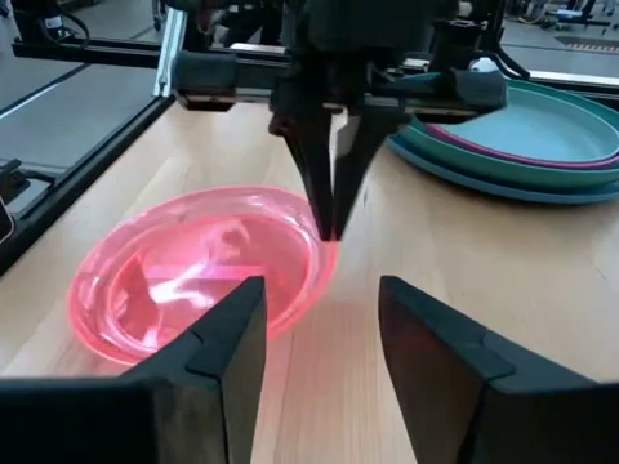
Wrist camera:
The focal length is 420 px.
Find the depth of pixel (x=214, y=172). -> That's 37.6 cm.
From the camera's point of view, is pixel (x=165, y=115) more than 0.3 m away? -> yes
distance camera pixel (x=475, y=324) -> Close to 8.0 cm.
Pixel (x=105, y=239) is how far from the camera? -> I'd say 27.0 cm.
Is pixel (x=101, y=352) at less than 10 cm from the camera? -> no
